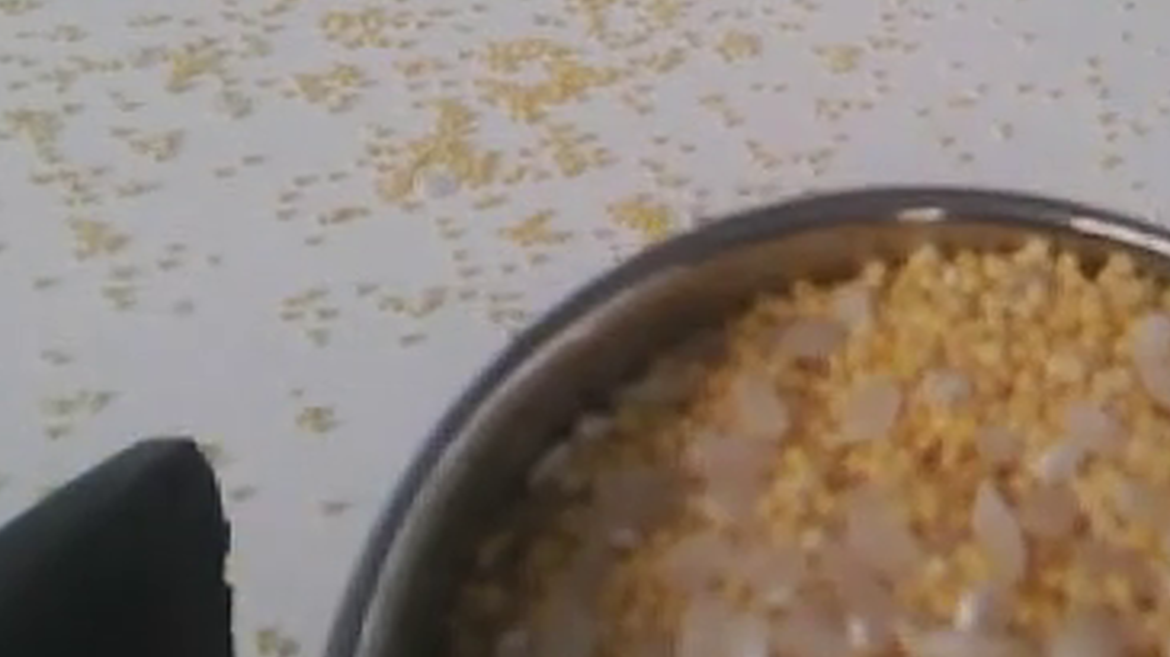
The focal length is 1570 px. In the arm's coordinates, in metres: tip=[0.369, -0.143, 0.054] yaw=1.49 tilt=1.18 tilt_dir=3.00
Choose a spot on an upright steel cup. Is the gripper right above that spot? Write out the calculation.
Upright steel cup: at (431, 517)
Going straight down, the gripper lands at: (832, 545)
Gap right in the image ≈ -0.027 m
Gap up in the image ≈ -0.016 m
Image right, in the arm's axes = (cos(yaw), sin(yaw)) = (cos(1.49), sin(1.49)) = (0.081, 0.997)
Image up, in the arm's axes = (-sin(yaw), cos(yaw)) = (-0.997, 0.081)
Move = gap right × image right + gap up × image up = -0.027 × (0.081, 0.997) + (-0.016) × (-0.997, 0.081) = (0.014, -0.028) m
New position = tip + move = (0.369, -0.143) + (0.014, -0.028) = (0.383, -0.171) m
Distance to move = √(0.014² + (-0.028)²) = 0.031 m
Lined up (within 0.02 m)? 0.031 ≥ 0.02, so no
